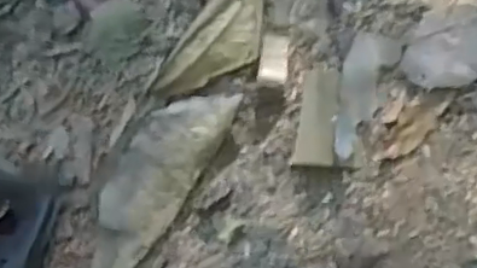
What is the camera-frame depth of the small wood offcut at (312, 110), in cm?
75.2
